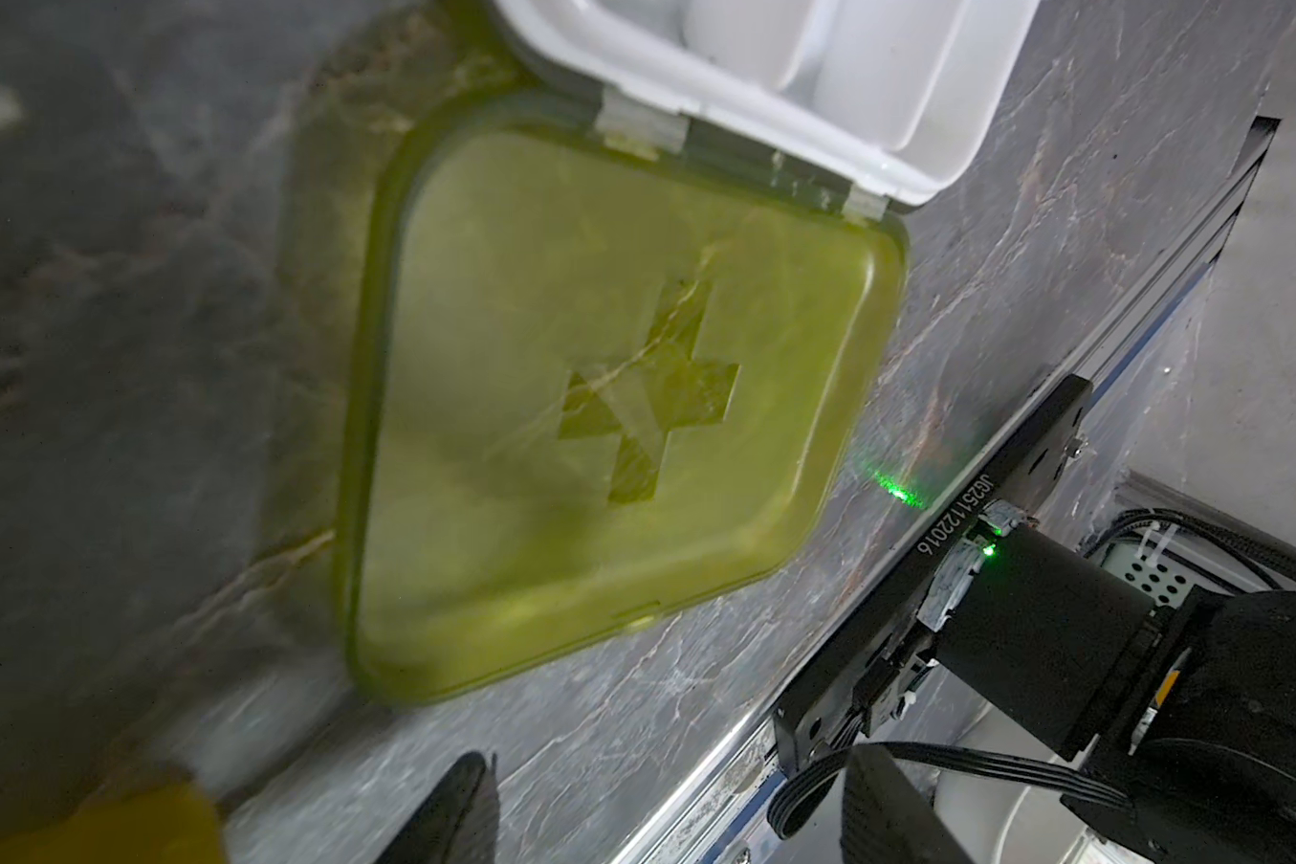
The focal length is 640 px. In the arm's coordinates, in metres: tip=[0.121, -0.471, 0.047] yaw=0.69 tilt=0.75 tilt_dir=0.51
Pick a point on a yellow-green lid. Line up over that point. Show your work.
Yellow-green lid: pixel (624, 321)
Where the gripper would land: (546, 650)
Error right in the picture ~ 0.017 m
Error up in the picture ~ 0.056 m
Picture right, in the arm's axes = (cos(yaw), sin(yaw)) = (cos(0.69), sin(0.69)) = (0.771, 0.637)
Picture up, in the arm's axes = (-sin(yaw), cos(yaw)) = (-0.637, 0.771)
Move = error right * picture right + error up * picture up = 0.017 * (0.771, 0.637) + 0.056 * (-0.637, 0.771) = (-0.023, 0.054) m
Goal = tip + move = (0.121, -0.471) + (-0.023, 0.054) = (0.098, -0.417) m
Length of the move = sqrt((-0.023)**2 + 0.054**2) = 0.059 m
Lined up before the move (within 0.02 m)? 0.059 >= 0.02, so no
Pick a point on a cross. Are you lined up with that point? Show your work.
Cross: pixel (655, 392)
Where the gripper would land: (546, 650)
Error right in the picture ~ 0.023 m
Error up in the picture ~ 0.043 m
Picture right, in the arm's axes = (cos(yaw), sin(yaw)) = (cos(0.69), sin(0.69)) = (0.771, 0.637)
Picture up, in the arm's axes = (-sin(yaw), cos(yaw)) = (-0.637, 0.771)
Move = error right * picture right + error up * picture up = 0.023 * (0.771, 0.637) + 0.043 * (-0.637, 0.771) = (-0.010, 0.048) m
Goal = tip + move = (0.121, -0.471) + (-0.010, 0.048) = (0.111, -0.423) m
Length of the move = sqrt((-0.010)**2 + 0.048**2) = 0.049 m
Lined up (within 0.02 m)? 0.049 >= 0.02, so no
